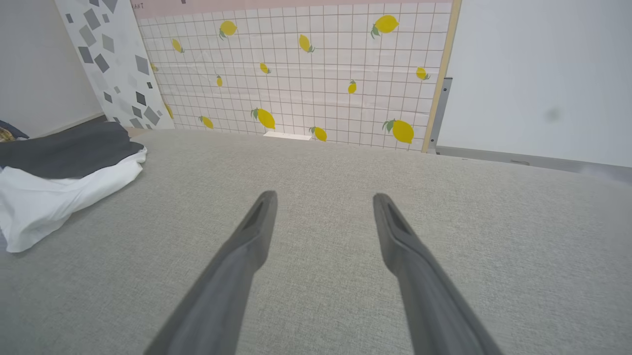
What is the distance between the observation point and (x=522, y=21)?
77.1 centimetres

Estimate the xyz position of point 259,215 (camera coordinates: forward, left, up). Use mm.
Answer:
(92, 22, -15)

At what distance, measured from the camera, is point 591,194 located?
13.37 inches

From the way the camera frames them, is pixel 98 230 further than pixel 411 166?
No

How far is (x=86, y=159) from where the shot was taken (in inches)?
14.74

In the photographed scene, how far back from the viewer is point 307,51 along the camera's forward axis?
86.1 centimetres

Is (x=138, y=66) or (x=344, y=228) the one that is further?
(x=138, y=66)

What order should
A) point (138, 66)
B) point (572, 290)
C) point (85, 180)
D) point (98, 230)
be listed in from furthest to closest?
1. point (138, 66)
2. point (85, 180)
3. point (98, 230)
4. point (572, 290)

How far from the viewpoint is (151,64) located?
1.08 meters

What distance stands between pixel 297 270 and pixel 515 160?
113.9cm

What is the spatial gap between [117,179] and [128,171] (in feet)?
0.07

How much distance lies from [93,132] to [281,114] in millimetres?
692

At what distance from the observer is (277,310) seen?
0.708 ft

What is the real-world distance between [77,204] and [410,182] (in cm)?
46.4

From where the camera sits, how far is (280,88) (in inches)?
37.96

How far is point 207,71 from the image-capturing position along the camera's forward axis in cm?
102.1

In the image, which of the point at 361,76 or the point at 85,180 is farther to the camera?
the point at 361,76

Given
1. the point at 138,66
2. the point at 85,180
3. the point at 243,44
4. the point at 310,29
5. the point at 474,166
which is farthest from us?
the point at 138,66

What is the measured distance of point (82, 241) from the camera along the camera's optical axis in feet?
0.95

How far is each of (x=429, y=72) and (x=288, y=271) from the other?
79.6cm

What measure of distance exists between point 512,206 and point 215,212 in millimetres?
387

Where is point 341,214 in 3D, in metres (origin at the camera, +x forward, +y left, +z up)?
(0.303, -0.030, -0.048)

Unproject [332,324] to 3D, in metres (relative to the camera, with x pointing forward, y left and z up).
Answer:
(0.204, -0.012, -0.125)
